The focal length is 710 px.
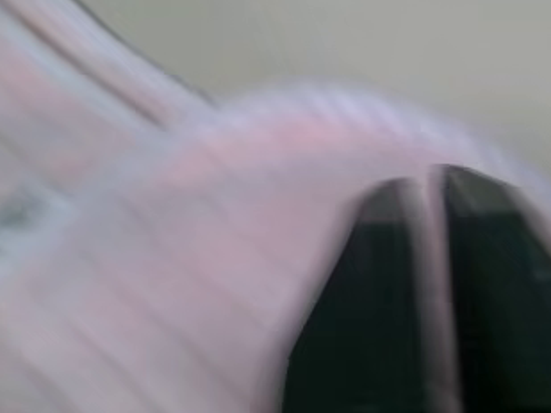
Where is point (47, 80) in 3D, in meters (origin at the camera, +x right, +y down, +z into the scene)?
(-0.067, -0.037, 0.213)

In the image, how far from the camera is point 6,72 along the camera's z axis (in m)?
0.22

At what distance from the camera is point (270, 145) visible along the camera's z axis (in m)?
0.15

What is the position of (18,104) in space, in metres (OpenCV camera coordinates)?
(-0.073, -0.030, 0.209)

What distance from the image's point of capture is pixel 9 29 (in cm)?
22.8

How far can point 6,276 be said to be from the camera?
0.511ft

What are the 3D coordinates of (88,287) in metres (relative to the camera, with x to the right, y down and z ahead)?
(-0.037, 0.016, 0.149)

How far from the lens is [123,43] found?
8.70 inches

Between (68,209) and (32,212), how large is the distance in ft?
0.04

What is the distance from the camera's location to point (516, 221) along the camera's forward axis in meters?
0.07

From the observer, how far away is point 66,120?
0.20m

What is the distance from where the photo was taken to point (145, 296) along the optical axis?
0.14 meters

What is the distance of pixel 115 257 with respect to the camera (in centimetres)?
15.1
